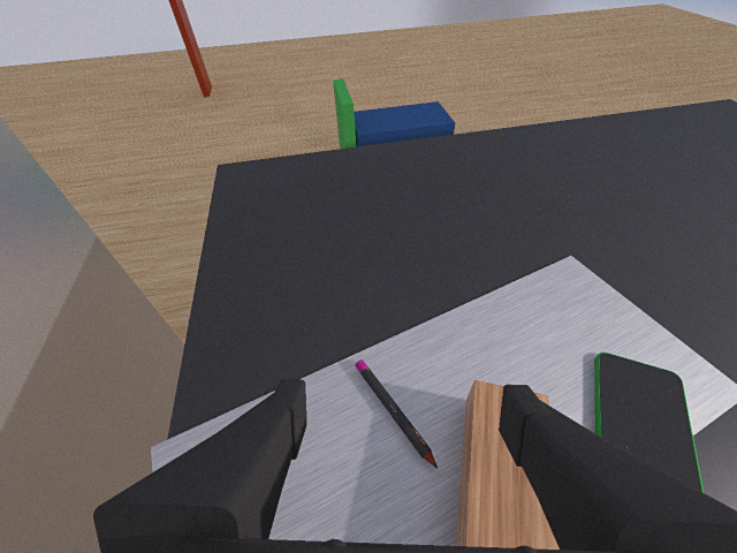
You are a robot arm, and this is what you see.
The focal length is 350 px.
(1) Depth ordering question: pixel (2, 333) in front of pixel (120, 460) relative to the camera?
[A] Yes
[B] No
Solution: A
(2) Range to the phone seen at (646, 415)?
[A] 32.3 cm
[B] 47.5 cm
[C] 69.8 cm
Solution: A
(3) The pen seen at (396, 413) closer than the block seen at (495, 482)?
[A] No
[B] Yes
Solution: A
